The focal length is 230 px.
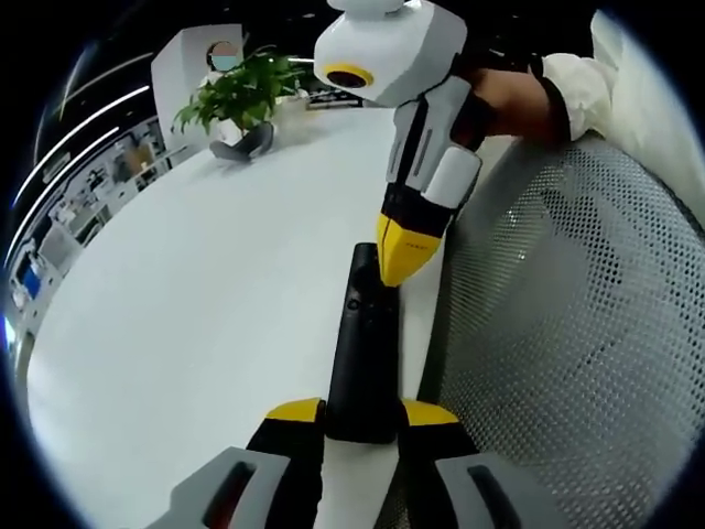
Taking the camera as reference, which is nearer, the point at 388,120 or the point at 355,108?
the point at 388,120

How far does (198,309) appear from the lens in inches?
6.91

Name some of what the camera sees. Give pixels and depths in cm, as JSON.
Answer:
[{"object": "remote", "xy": [362, 348], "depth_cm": 13.6}]

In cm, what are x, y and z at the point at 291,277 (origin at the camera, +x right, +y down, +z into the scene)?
(-6.4, -0.4, 19.7)

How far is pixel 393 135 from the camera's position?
528mm

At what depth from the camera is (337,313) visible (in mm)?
170

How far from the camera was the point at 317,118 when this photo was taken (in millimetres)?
831

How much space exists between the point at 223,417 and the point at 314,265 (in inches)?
5.79

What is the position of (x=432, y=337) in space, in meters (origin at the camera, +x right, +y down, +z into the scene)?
(0.047, 0.038, 0.153)

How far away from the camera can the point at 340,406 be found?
0.104m

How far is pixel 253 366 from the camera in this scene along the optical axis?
0.142 metres

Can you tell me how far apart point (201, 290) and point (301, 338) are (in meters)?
0.128

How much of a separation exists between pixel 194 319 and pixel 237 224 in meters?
0.146

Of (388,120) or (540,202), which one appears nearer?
(540,202)

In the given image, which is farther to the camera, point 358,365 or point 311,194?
point 311,194

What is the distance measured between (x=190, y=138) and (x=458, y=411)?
304.4cm

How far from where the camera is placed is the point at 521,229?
0.133m

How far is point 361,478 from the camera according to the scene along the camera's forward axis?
92 millimetres
